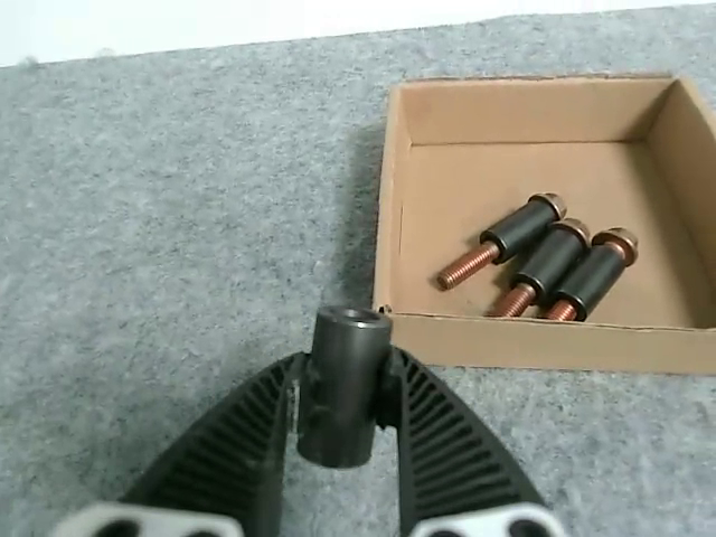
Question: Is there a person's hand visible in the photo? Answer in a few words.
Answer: No, none is visible.

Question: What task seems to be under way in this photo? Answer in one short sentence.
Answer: A gripper is handling a dark cylindrical sleeve, apparently to assemble it with a bolt or put it in the box.

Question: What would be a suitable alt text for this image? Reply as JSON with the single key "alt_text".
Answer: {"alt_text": "A black two-fingered gripper holds a dark hollow cylinder over a grey surface, beside an open cardboard box containing three copper-coloured bolts with black sleeves."}

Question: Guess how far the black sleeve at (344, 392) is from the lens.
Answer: 4.6 inches

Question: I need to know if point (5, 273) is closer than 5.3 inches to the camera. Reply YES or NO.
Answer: NO

